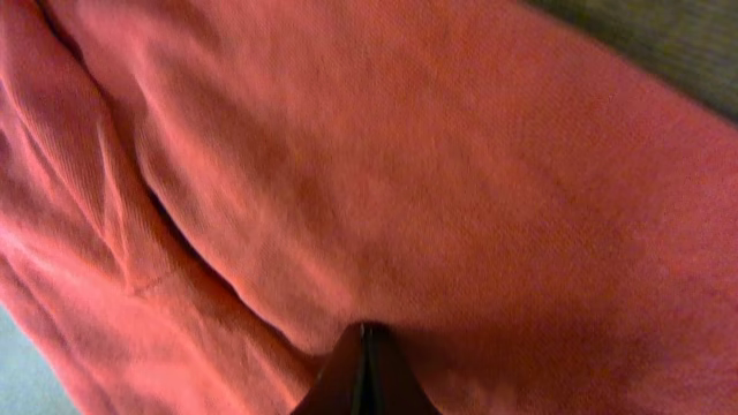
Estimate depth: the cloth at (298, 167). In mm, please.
Depth: 98mm.
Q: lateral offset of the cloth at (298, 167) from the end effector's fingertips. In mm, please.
Close to 18mm left.
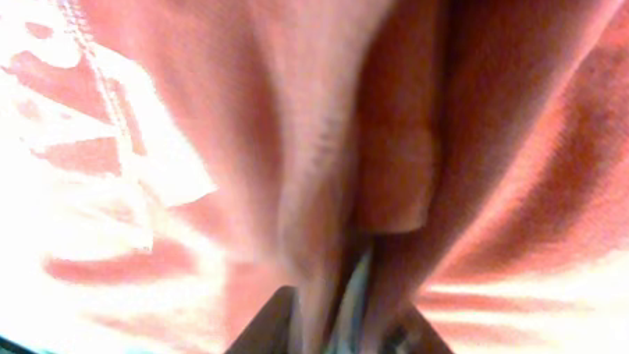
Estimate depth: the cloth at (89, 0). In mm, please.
Depth: 141mm.
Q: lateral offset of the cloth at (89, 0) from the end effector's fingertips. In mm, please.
Close to 78mm left.
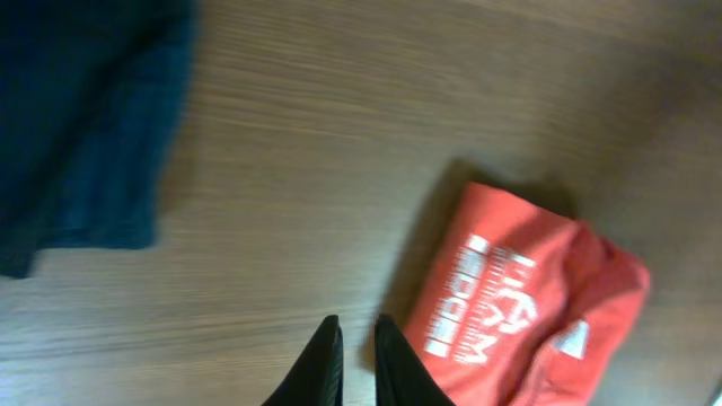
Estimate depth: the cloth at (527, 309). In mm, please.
Depth: 325mm.
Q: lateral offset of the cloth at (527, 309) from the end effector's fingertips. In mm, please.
Close to 147mm right.
